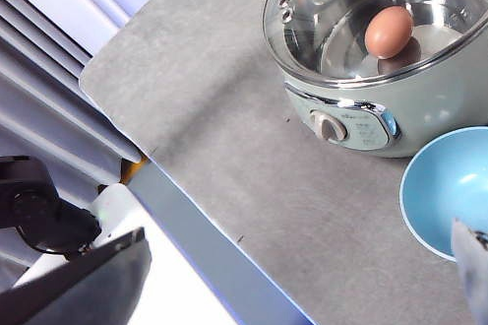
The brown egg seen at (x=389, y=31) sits 348 mm from the gripper's fingertips.
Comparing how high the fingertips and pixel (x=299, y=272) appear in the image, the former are higher.
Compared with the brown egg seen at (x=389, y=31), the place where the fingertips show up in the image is lower.
